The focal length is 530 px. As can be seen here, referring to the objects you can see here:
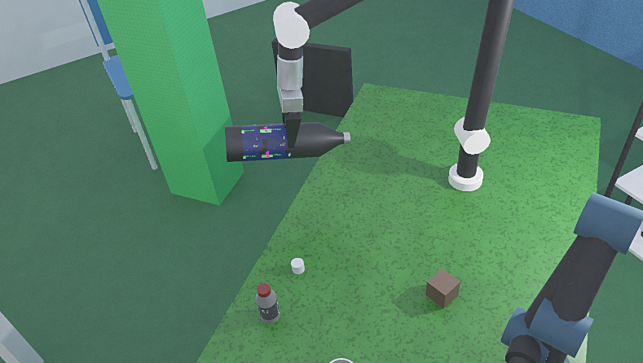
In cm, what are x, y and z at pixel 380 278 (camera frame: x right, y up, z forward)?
(14.4, -23.9, 130.1)

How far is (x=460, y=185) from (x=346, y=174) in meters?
0.33

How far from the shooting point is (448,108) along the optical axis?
178.2 centimetres

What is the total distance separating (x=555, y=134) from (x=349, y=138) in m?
0.71

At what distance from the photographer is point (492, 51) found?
1.22m

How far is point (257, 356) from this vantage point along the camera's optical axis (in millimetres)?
1173

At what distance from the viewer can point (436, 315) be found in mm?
1215

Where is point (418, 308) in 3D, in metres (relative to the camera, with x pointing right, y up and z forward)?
(0.225, -0.296, 1.231)

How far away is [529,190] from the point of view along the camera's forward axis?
1.48m

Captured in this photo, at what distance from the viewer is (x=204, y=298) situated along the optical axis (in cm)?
212.6

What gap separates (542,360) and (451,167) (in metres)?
0.64

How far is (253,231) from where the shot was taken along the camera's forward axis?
93.29 inches

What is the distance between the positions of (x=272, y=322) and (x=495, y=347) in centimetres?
49.8

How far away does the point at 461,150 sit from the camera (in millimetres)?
1433

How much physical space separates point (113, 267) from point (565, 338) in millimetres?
1890

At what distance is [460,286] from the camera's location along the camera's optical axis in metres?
1.27

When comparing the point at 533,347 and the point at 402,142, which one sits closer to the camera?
the point at 533,347

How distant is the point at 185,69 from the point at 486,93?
1.21 meters

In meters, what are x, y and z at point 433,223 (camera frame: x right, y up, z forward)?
(0.297, -0.112, 1.418)
